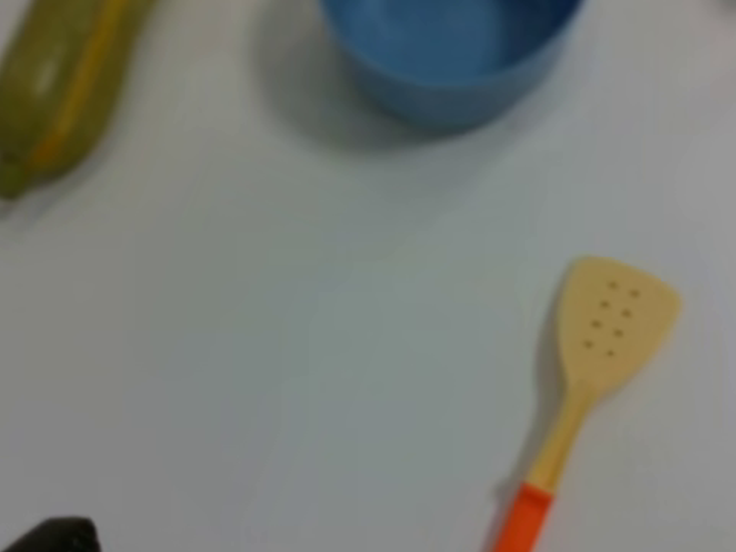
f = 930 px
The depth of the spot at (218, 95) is 0.457 m.
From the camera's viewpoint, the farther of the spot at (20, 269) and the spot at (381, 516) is the spot at (20, 269).
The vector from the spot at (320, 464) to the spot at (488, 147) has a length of 0.162 m.
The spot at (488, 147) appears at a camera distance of 0.428 m.
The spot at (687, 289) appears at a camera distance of 0.395 m.
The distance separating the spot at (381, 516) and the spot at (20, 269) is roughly 0.203 m.
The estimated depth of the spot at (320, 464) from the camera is 0.390 m.
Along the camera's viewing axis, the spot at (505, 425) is 0.385 m out.
